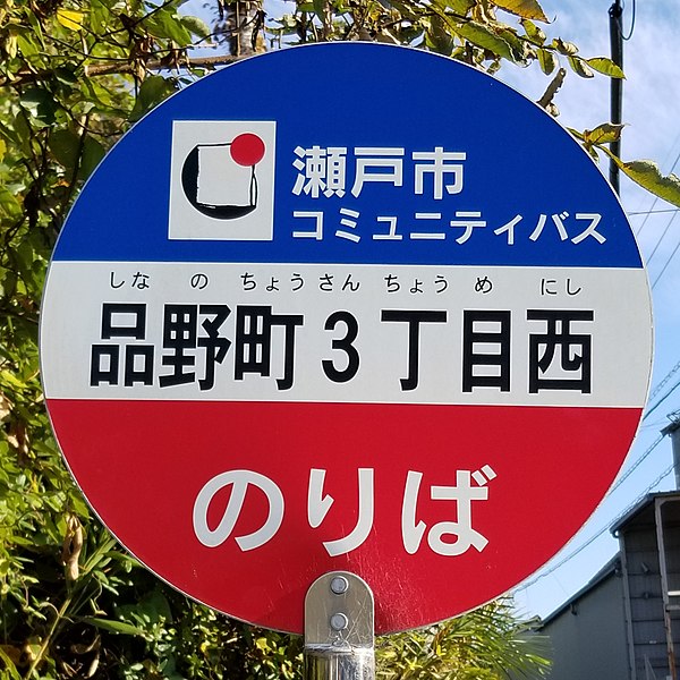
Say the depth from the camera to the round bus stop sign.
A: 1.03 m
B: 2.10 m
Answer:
A
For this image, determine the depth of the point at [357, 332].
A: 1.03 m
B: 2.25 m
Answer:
A
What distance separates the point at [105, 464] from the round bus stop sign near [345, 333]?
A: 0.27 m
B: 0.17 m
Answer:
B
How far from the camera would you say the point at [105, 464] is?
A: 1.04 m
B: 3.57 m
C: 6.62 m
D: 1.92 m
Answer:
A
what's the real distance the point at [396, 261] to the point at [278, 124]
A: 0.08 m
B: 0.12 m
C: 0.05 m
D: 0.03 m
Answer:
B
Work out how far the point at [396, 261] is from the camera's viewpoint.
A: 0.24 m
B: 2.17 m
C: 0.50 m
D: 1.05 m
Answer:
D
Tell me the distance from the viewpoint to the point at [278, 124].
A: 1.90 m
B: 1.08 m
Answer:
B
